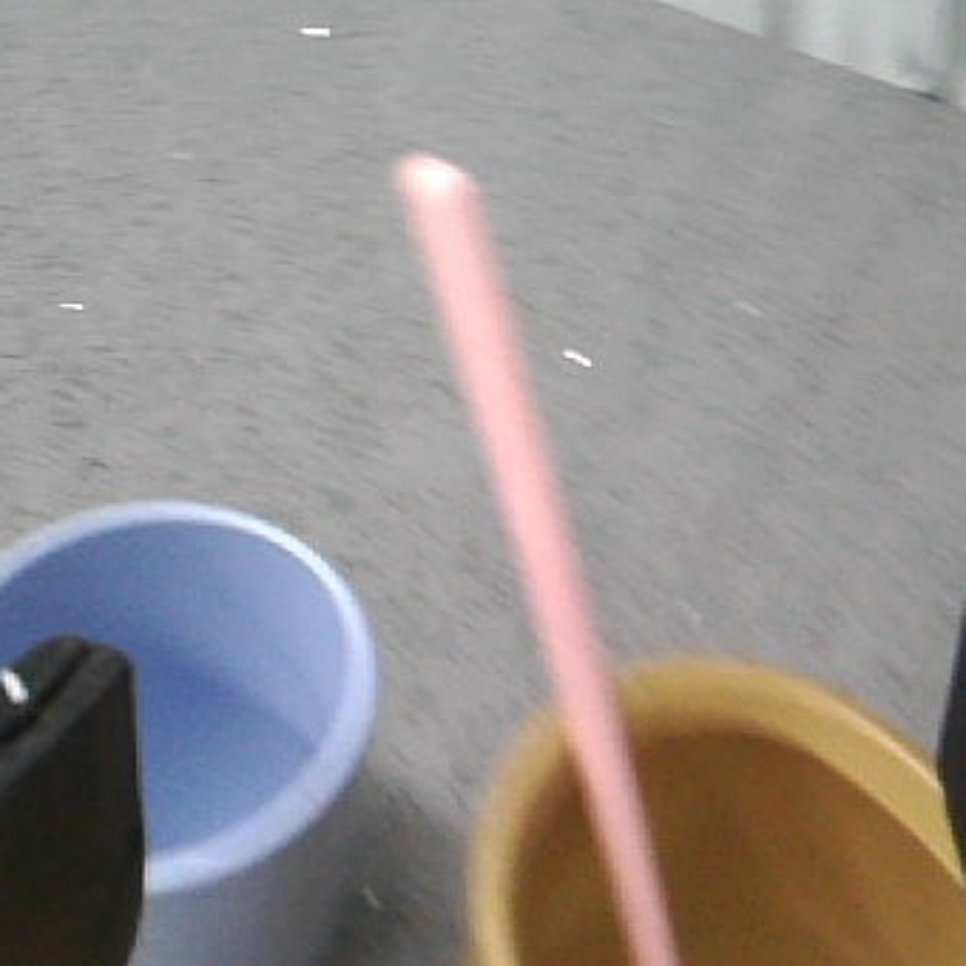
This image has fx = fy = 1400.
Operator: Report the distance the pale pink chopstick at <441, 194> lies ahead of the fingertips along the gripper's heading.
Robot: 9.2 cm.
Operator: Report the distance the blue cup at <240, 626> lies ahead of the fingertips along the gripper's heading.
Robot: 14.7 cm.
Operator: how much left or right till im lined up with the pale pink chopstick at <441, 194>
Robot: Left: 1.3 cm.
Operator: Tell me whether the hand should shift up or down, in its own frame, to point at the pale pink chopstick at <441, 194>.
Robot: Up.
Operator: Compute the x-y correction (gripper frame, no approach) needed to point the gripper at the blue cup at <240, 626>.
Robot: Left: 5.8 cm and down: 8.2 cm.
